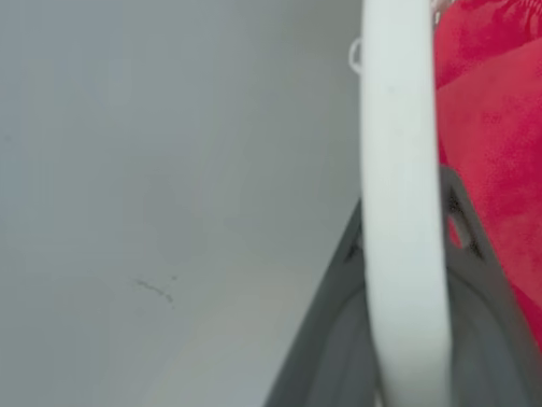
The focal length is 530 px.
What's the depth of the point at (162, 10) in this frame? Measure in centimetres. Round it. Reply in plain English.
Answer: 21 cm, roughly.
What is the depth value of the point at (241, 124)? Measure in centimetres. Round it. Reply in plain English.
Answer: I'd estimate 21 cm.
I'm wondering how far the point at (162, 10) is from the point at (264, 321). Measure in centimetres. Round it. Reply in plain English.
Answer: My estimate is 12 cm.
